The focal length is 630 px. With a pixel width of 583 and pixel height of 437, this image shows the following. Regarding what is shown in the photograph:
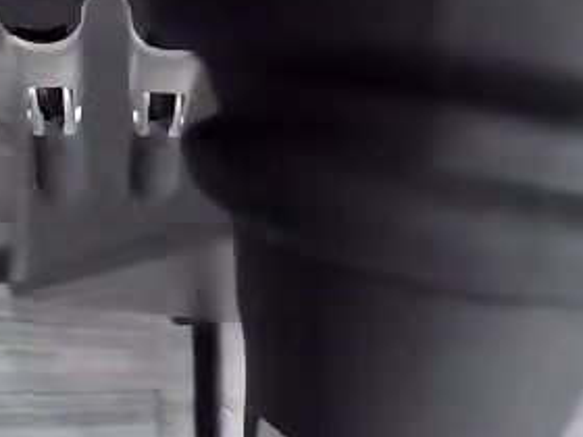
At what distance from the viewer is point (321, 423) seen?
6.0 cm

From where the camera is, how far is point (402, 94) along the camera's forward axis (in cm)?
5.5

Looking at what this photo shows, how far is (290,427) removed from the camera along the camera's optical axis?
2.47 inches

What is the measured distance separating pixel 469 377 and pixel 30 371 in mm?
743

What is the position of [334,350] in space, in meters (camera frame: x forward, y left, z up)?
(0.057, -0.004, -0.012)

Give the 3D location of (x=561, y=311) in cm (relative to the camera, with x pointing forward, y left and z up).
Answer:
(6.0, -2.3, -0.9)

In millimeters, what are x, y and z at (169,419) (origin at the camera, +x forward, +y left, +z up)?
(855, 173, -287)

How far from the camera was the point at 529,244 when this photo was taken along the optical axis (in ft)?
0.180

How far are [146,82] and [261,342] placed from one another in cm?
10.2

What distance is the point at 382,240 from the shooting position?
0.178 feet

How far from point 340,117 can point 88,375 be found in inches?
30.97

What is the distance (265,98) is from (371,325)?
22 mm

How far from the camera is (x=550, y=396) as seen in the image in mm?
71

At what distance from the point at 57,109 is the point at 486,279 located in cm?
11.7

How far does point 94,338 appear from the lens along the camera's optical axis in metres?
0.783

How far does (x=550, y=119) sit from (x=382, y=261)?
1.7 centimetres

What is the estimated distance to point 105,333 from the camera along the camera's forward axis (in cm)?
79.7

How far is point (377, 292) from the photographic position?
0.054 meters
